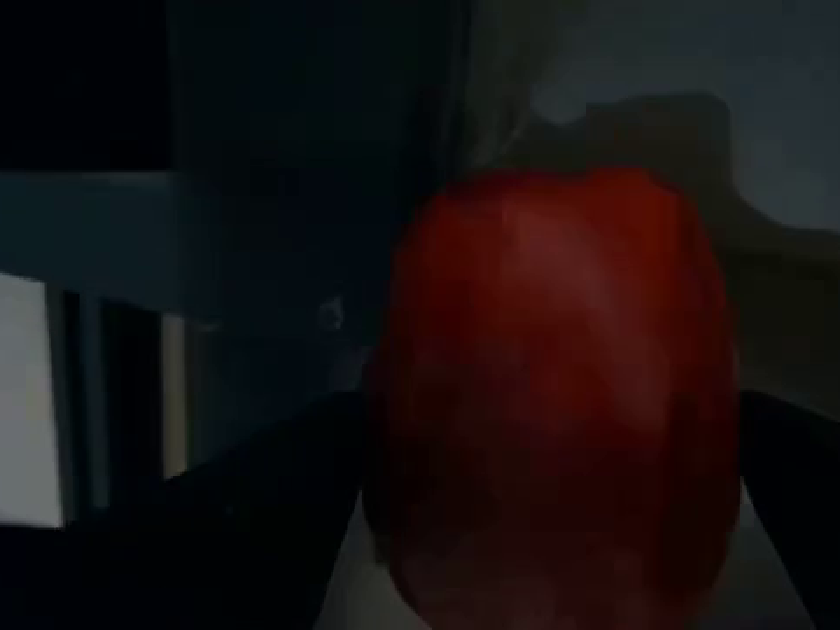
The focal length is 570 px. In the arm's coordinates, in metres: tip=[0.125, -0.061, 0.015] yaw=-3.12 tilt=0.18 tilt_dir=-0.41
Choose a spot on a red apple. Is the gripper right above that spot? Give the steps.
Red apple: at (553, 401)
Where the gripper would land: (558, 419)
Gap right in the image ≈ 0.000 m
Gap up in the image ≈ 0.012 m
Image right, in the arm's axes = (cos(yaw), sin(yaw)) = (cos(-3.12), sin(-3.12)) = (-1.000, -0.022)
Image up, in the arm's axes = (-sin(yaw), cos(yaw)) = (0.022, -1.000)
Move = gap right × image right + gap up × image up = 0.000 × (-1.000, -0.022) + 0.012 × (0.022, -1.000) = (0.000, -0.012) m
Goal = tip + move = (0.125, -0.061) + (0.000, -0.012) = (0.125, -0.073) m
Length of the move = √(0.000² + (-0.012)²) = 0.012 m
Lined up (within 0.02 m)? 0.012 < 0.02, so yes
